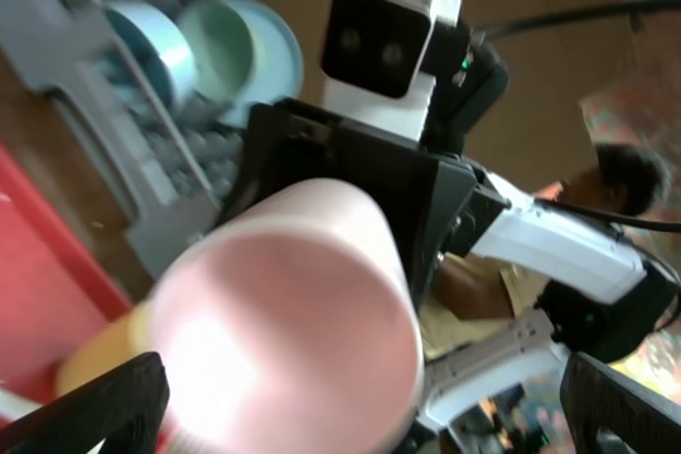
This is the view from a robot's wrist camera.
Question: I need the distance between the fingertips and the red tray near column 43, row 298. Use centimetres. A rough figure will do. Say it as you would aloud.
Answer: thirty-two centimetres

